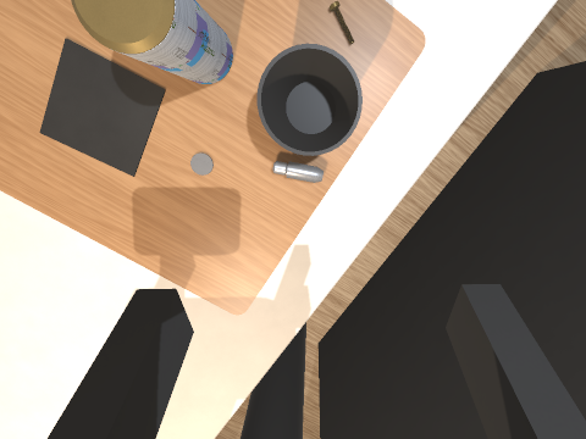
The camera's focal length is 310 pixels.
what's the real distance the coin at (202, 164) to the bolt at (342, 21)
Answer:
18.7 cm
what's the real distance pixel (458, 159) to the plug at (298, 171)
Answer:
80.5 cm
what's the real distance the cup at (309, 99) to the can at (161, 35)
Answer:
15.0 cm
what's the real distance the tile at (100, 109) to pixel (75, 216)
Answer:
11.6 cm
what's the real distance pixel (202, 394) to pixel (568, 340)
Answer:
48.8 cm
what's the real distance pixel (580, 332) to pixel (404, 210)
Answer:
62.0 cm
